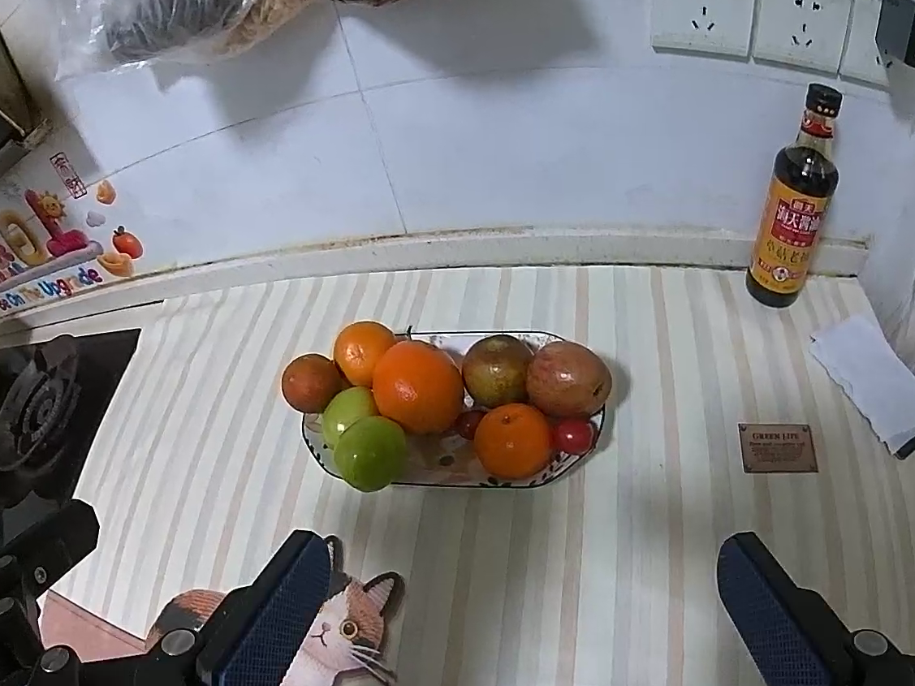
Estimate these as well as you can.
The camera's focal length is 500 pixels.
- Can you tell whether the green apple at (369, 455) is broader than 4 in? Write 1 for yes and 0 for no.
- 0
